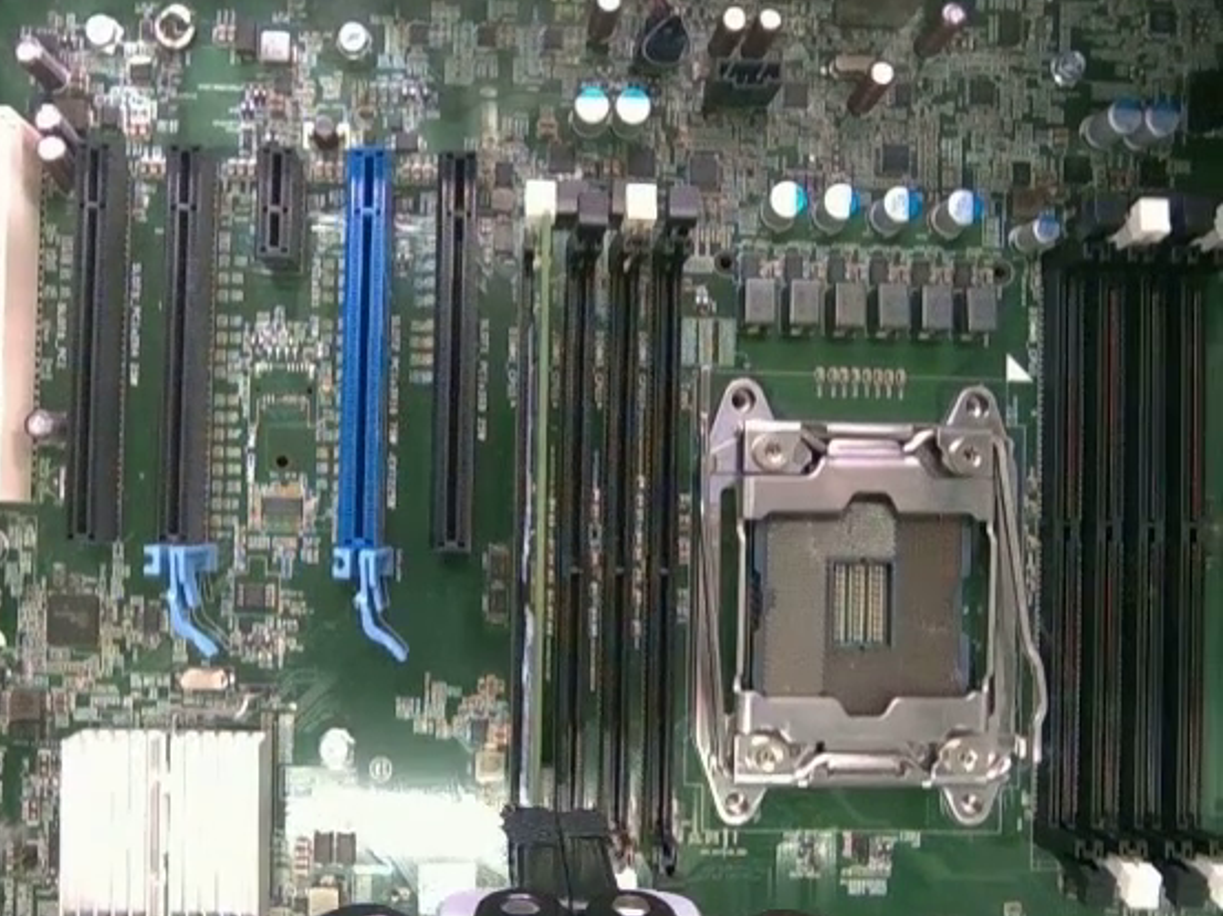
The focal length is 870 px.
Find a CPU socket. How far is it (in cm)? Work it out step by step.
Pixel: (861, 622)
Edge pixels: (869, 425), (869, 784)
Size in pixels = 784 - 425 = 359 px
Actual size ~ 8.3 cm
Depth = focal length * actual size / size in pixels = 870 * 8.3 / 359 = 20.1 cm
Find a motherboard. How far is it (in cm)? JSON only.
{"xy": [434, 408], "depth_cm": 20.4}
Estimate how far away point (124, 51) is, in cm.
20.4
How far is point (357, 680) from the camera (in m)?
0.20
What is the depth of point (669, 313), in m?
0.20
